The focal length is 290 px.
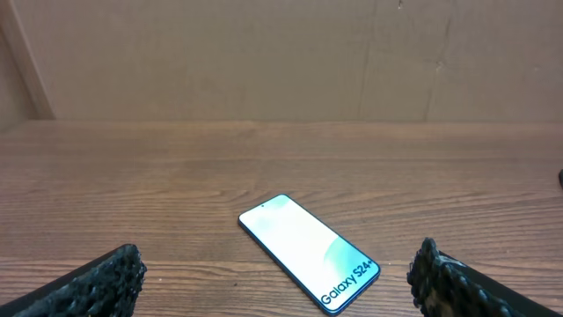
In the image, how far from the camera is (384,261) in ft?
0.975

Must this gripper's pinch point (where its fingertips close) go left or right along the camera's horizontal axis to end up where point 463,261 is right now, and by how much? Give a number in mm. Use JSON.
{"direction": "right", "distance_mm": 191}

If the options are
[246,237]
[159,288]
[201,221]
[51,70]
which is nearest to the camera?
[159,288]

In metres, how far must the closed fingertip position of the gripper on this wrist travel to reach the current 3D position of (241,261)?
0.218

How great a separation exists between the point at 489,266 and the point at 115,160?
536 millimetres

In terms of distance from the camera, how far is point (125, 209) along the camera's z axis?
36.7cm

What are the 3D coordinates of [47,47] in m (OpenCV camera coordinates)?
(-0.450, -0.214, 0.541)

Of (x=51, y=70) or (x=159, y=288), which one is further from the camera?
(x=51, y=70)

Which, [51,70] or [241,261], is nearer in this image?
[241,261]

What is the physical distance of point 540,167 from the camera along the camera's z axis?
0.452m

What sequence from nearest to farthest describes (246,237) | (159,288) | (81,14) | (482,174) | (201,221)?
1. (159,288)
2. (246,237)
3. (201,221)
4. (482,174)
5. (81,14)

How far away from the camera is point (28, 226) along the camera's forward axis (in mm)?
339

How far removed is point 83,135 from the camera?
56.0 centimetres

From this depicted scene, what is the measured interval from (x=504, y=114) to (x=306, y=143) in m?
0.451

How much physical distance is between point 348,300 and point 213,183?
0.806 feet

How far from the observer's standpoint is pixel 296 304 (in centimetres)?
25.7

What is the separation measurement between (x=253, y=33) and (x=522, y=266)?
513 millimetres

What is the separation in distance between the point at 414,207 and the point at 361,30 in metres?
0.339

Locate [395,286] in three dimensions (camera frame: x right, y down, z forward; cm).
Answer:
(10.8, 12.2, 27.2)

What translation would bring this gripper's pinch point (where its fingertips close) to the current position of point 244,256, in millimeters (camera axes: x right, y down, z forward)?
(-38, 70, 207)

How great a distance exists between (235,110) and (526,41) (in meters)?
0.580

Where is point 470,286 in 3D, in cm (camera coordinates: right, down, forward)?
(4.7, 3.2, 7.1)

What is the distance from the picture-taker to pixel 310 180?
0.424 metres

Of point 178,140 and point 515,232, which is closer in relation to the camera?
point 515,232

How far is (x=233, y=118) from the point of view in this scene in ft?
2.007

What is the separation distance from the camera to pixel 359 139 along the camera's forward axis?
53.9 cm

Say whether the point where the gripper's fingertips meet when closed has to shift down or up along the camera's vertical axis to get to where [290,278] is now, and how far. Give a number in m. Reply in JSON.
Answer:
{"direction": "down", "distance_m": 0.083}
